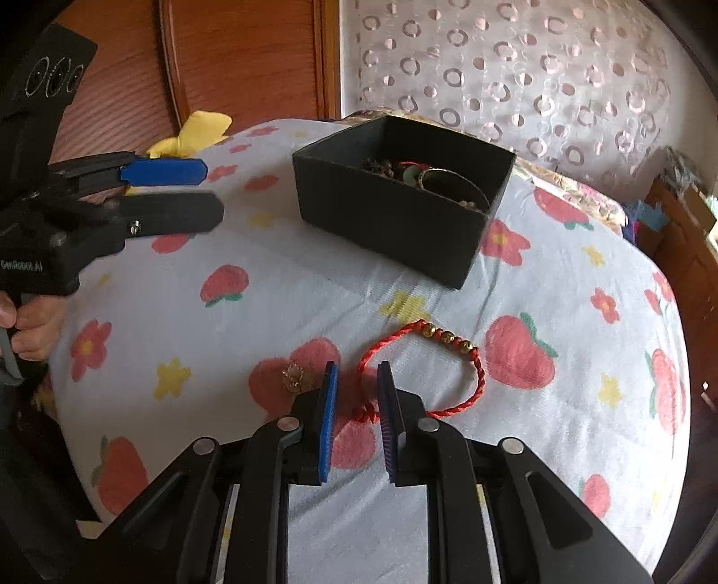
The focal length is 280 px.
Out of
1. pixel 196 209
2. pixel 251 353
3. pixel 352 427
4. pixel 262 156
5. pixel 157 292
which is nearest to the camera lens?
pixel 196 209

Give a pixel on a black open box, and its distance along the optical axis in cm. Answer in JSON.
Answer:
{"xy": [395, 211], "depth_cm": 14.5}

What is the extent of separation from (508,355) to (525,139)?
1987 millimetres

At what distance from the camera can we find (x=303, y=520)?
0.287ft

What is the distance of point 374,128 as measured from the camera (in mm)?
211

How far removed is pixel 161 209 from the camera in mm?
81

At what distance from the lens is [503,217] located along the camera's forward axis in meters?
0.211

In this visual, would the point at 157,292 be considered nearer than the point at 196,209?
No

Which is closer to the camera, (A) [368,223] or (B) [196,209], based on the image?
(B) [196,209]

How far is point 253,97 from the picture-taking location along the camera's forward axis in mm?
755

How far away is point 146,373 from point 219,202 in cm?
11.0

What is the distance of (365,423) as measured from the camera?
11.5 cm

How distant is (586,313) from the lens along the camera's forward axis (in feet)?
0.489

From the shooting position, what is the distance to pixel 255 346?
0.454ft

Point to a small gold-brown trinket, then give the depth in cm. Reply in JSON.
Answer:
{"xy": [294, 377], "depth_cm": 12.8}

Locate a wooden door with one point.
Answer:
[224,58]

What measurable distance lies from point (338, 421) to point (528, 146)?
2.069 m

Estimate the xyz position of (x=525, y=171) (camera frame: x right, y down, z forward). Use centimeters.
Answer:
(67.7, -53.1, 87.4)

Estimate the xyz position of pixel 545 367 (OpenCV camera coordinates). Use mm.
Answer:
(106, 36, 128)

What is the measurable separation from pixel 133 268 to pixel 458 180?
0.280 m
